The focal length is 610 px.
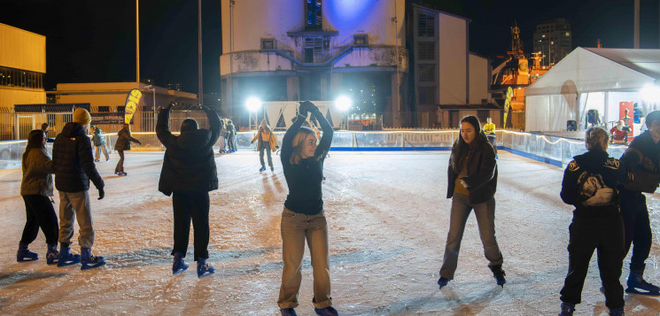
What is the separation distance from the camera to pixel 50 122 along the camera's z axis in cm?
3673

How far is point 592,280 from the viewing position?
609 centimetres

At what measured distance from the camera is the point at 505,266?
6.60 metres

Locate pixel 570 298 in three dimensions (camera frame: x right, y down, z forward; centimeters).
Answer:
(178, 105, 458)

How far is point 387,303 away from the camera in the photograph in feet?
17.4

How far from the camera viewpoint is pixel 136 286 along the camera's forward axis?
5.83 metres

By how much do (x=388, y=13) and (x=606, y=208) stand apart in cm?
5037

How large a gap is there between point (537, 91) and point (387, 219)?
22.6m

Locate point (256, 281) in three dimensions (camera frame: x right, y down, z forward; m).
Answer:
(-0.74, 1.23, 6.05)

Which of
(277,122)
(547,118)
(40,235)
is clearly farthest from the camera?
(277,122)

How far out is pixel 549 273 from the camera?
634 centimetres

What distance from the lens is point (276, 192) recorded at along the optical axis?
13.1 meters

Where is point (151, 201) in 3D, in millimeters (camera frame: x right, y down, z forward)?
(-3452, 840, 11684)

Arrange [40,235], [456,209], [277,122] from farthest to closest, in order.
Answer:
1. [277,122]
2. [40,235]
3. [456,209]

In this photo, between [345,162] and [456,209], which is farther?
[345,162]

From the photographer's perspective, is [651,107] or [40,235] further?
[651,107]

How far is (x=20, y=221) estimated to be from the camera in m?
9.48

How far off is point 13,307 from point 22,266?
5.28 feet

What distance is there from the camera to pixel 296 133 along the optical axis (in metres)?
4.74

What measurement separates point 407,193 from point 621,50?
58.2 ft

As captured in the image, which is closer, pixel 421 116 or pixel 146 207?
pixel 146 207

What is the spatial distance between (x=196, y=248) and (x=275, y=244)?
1.71m

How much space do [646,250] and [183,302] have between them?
163 inches
